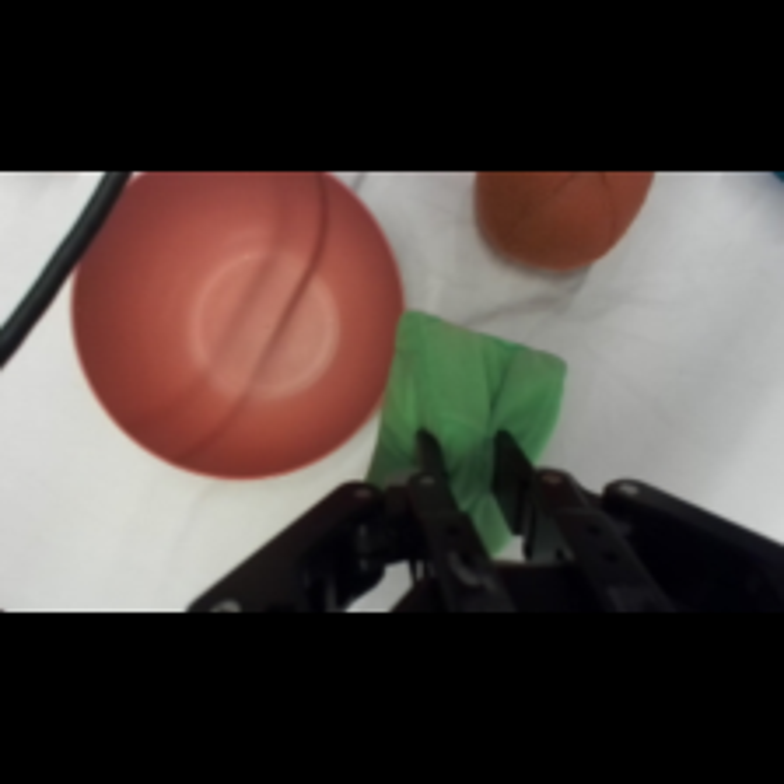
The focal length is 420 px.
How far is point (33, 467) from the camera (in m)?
0.29
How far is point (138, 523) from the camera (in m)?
0.29
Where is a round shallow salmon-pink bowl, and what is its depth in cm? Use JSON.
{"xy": [236, 323], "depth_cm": 28.0}
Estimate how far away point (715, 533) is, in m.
0.10
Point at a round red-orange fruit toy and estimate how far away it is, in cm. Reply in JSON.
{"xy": [561, 222], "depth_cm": 21.7}
